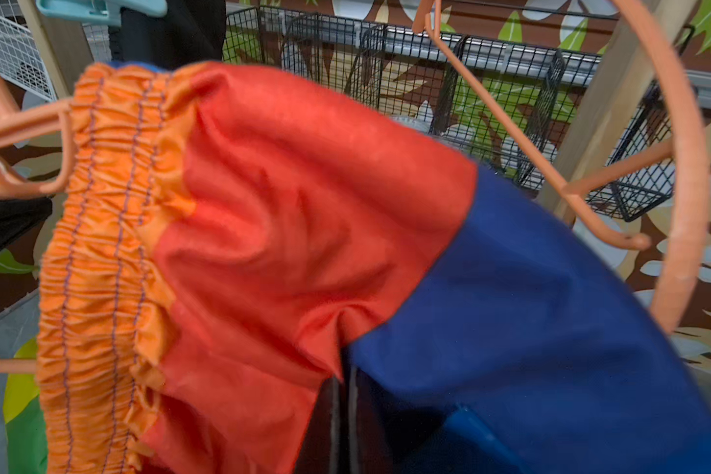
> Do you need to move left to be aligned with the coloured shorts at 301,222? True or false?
True
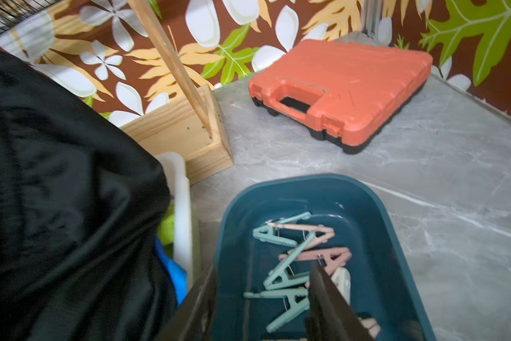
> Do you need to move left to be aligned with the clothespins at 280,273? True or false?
False
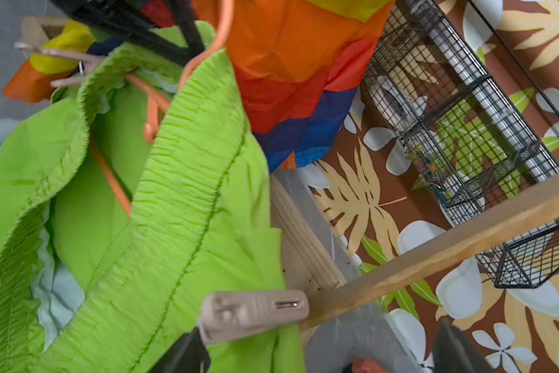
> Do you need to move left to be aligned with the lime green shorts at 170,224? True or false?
True
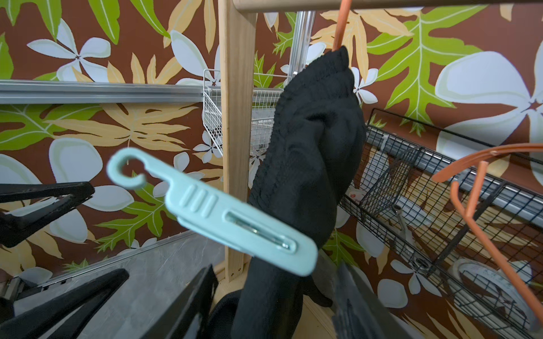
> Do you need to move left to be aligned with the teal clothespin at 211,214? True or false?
True
